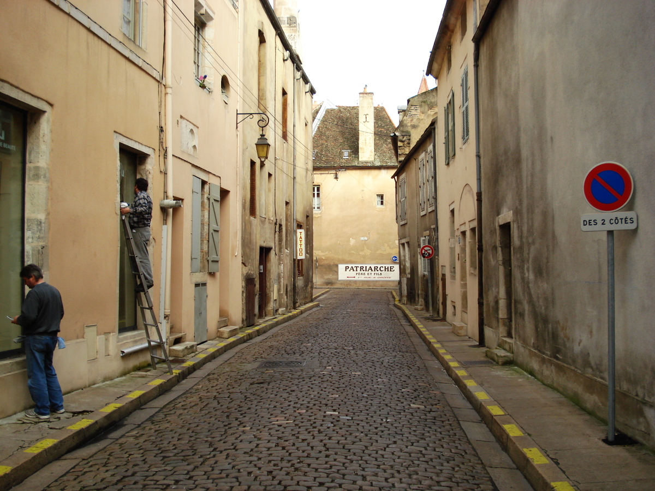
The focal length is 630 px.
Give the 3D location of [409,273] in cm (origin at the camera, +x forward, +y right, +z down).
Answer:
(2723, 356, 120)

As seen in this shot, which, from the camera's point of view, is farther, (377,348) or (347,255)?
(347,255)

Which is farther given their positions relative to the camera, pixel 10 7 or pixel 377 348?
pixel 377 348

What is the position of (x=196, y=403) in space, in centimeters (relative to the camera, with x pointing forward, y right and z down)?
(739, -155, 188)

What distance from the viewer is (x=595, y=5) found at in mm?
5875

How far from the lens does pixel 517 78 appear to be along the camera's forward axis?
8922 mm

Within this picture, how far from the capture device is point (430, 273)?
2070 centimetres

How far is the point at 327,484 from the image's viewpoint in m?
4.45

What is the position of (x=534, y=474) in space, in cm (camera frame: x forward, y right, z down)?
(471, 156, 172)

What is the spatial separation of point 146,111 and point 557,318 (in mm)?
6565

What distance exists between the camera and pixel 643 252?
5074mm

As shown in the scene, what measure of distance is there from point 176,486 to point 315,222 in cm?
4022

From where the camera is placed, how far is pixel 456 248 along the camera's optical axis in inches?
618

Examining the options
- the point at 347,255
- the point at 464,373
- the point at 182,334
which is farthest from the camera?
the point at 347,255

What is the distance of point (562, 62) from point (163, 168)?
20.4 ft

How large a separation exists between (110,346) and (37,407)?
2225 millimetres

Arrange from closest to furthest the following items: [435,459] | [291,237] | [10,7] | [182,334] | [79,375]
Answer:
[435,459] < [10,7] < [79,375] < [182,334] < [291,237]

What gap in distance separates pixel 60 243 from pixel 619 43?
6.03 metres

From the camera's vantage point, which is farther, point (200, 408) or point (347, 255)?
point (347, 255)

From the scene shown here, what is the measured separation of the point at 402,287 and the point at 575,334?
22782 mm

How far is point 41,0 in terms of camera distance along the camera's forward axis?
6648 millimetres

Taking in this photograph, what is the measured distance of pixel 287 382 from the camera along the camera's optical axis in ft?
27.4

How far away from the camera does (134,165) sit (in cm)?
955
